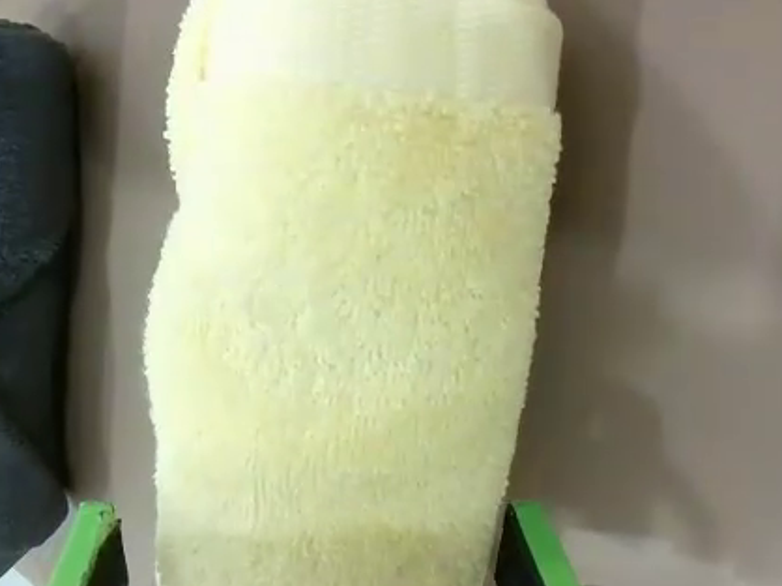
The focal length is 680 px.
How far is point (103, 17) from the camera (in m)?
0.240
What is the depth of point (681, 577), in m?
0.145
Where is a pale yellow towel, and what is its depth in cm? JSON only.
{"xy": [350, 339], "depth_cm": 12.0}
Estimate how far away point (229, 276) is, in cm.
12.1
